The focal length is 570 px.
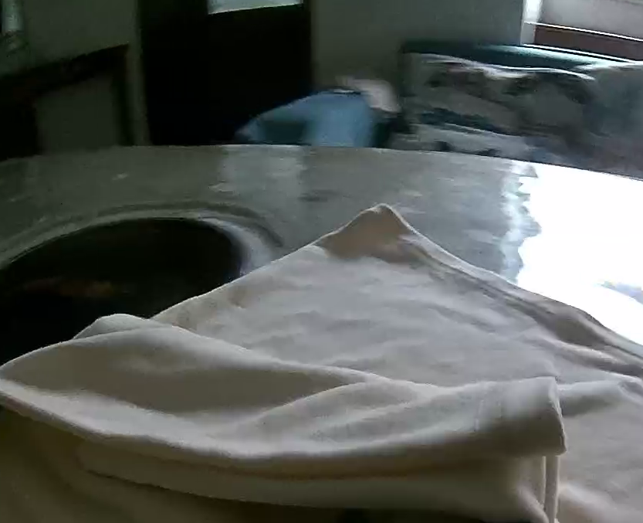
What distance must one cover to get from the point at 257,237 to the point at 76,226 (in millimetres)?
184

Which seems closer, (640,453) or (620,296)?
(640,453)

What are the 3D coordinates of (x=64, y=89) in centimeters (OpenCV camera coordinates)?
(-133.7, -93.2, 266.9)

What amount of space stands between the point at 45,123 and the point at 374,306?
9.982 ft

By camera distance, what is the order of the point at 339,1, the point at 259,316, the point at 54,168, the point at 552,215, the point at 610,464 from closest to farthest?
the point at 610,464 < the point at 259,316 < the point at 552,215 < the point at 54,168 < the point at 339,1

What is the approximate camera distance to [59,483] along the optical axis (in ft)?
0.538

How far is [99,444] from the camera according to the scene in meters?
0.157

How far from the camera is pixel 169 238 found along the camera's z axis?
422 millimetres

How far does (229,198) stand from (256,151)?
16.1 centimetres

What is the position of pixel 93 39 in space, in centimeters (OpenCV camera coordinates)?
(-113.4, -111.9, 251.3)

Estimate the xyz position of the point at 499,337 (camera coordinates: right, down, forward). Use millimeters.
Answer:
(81, 34, 253)

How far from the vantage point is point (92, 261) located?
0.404 meters

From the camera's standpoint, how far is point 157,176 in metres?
0.586

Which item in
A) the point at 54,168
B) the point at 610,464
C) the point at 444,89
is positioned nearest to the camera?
the point at 610,464

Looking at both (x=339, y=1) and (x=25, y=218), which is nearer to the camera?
(x=25, y=218)

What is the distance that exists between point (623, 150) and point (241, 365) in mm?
1688

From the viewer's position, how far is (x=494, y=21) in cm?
185.9

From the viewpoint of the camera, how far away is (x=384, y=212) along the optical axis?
0.349m

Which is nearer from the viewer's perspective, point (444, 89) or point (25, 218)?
point (25, 218)

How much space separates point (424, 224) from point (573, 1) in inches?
92.39

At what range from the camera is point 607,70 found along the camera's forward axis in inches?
61.22

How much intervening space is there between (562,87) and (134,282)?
5.267 feet

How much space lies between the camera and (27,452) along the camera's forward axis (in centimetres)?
17.7
